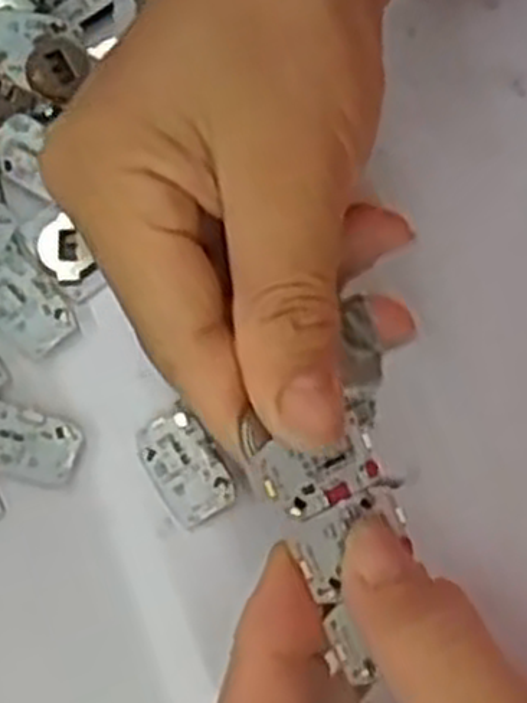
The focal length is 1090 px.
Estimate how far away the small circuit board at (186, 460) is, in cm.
29.4
